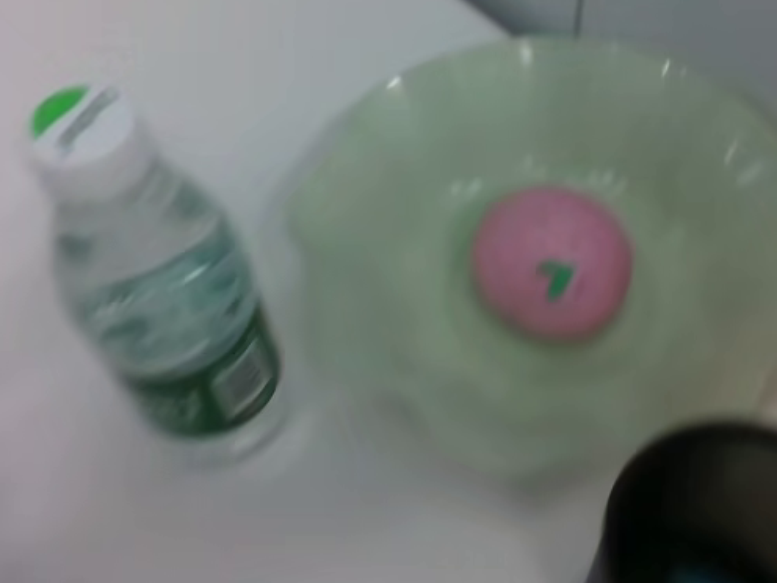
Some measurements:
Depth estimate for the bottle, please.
29.1 centimeters.

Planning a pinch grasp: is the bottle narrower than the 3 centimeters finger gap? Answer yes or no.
No.

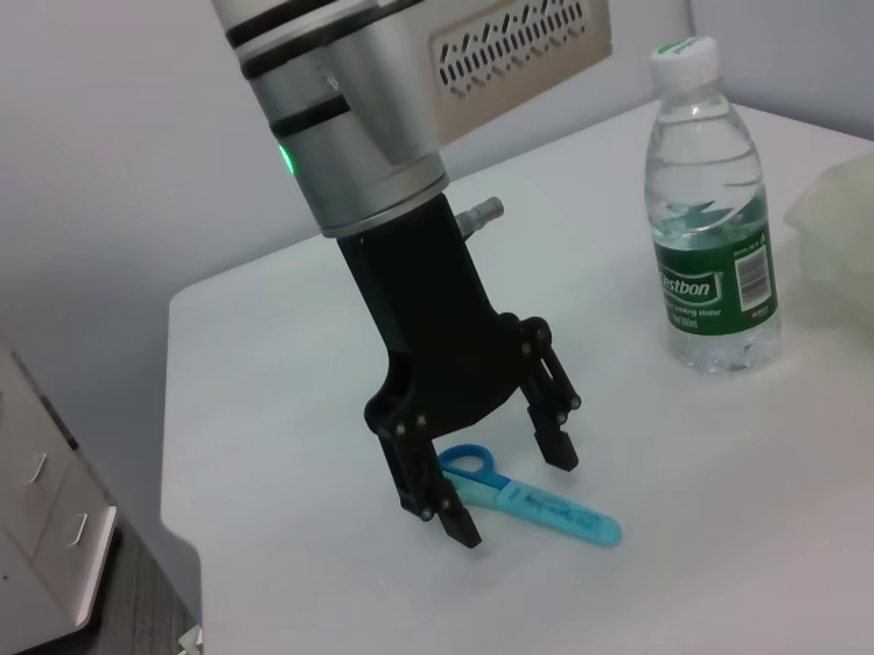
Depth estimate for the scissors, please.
43.6 centimeters.

